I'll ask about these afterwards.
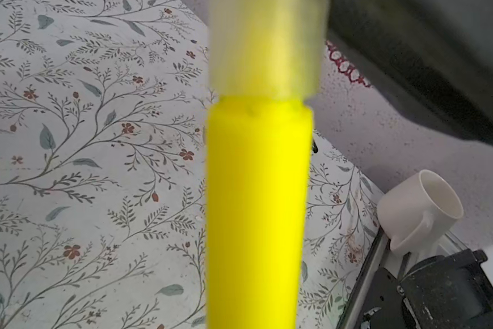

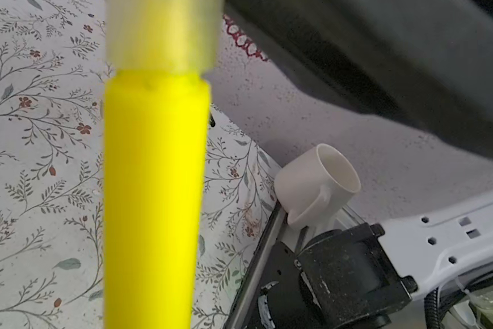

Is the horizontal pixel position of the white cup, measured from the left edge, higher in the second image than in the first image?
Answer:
no
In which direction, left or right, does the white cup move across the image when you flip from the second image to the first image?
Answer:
right
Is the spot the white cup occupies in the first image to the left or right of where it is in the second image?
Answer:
right
